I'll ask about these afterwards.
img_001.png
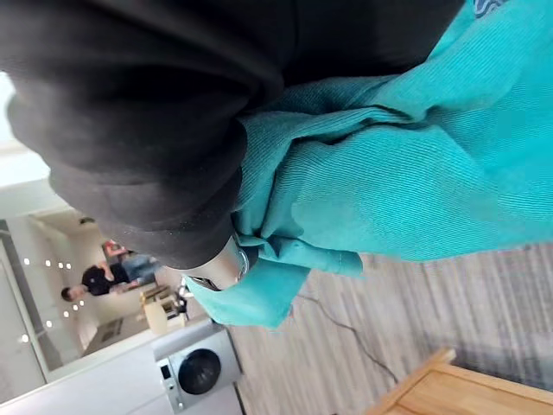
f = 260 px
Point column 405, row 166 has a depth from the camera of 8.0 cm.
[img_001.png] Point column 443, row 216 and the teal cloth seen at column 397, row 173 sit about 2.3 cm from each other.
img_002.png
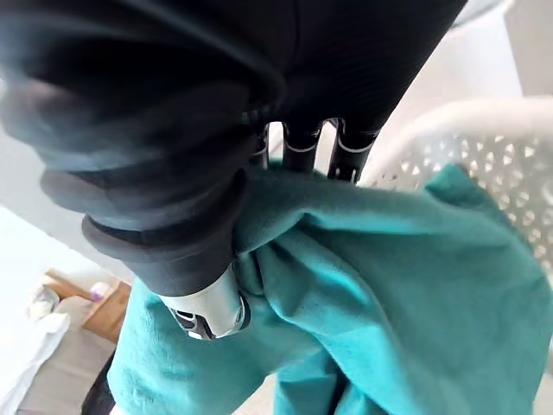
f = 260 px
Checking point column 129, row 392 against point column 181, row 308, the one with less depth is point column 181, row 308.
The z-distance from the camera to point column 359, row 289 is 9.0 cm.
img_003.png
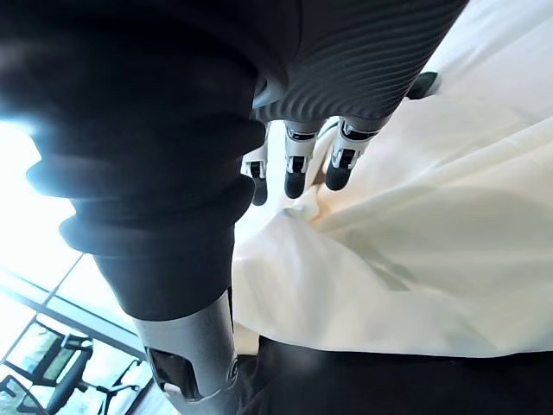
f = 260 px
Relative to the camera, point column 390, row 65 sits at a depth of 6.9 cm.
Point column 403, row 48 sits 6.4 cm from the camera.
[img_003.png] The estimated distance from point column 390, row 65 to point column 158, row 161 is 6.4 cm.
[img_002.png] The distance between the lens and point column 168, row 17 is 4.3 cm.
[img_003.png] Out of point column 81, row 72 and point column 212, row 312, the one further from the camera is point column 212, row 312.
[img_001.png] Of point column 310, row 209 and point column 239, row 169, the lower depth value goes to point column 239, row 169.
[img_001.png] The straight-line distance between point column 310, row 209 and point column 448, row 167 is 4.5 cm.
